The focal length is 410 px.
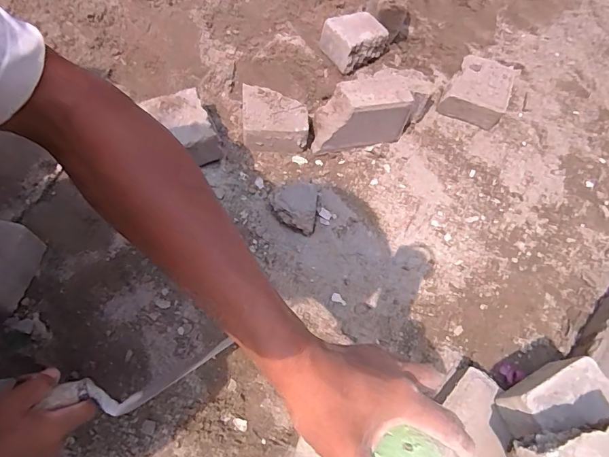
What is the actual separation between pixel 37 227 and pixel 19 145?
14.8 centimetres

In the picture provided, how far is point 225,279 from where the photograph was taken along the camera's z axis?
270 mm

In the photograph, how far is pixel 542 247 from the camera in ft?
2.151

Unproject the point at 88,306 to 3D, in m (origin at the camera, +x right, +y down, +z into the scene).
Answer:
(-0.292, 0.105, 0.550)

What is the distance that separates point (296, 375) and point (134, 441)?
339 mm

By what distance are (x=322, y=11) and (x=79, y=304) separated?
72.6 centimetres

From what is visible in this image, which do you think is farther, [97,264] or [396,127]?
[396,127]

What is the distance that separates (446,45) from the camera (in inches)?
33.85

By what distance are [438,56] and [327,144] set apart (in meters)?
0.364

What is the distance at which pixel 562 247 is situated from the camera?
65.7 centimetres

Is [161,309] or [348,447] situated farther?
[161,309]

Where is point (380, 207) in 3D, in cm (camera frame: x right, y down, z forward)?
(12.4, -3.4, 66.4)

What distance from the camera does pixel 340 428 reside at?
0.251m

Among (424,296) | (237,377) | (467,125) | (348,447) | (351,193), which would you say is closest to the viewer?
(348,447)

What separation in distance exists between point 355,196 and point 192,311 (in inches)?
12.21

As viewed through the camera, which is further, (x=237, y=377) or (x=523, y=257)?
(x=523, y=257)

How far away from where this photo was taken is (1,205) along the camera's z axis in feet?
1.918

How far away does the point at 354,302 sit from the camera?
0.576m

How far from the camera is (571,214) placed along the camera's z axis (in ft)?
2.251

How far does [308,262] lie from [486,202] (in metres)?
0.328

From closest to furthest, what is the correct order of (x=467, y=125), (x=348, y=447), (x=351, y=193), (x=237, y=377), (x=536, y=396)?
(x=348, y=447), (x=536, y=396), (x=237, y=377), (x=351, y=193), (x=467, y=125)

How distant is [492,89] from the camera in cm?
71.3

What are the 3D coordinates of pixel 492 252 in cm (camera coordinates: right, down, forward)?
(29.8, 3.8, 64.4)
